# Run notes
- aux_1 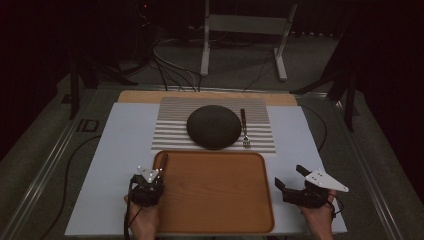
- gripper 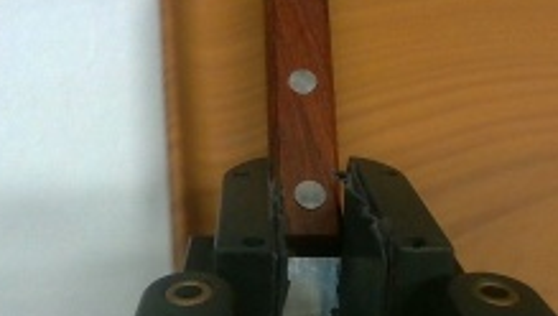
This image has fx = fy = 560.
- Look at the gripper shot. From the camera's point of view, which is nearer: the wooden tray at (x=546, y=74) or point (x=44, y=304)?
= point (x=44, y=304)
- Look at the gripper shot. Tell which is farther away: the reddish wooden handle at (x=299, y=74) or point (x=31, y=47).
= point (x=31, y=47)
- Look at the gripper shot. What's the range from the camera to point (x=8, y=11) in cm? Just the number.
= 16.5
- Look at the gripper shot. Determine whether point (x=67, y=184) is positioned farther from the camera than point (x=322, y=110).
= Yes.
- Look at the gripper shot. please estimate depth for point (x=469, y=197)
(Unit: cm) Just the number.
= 13.2
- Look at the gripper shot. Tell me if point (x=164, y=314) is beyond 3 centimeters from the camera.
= Yes.
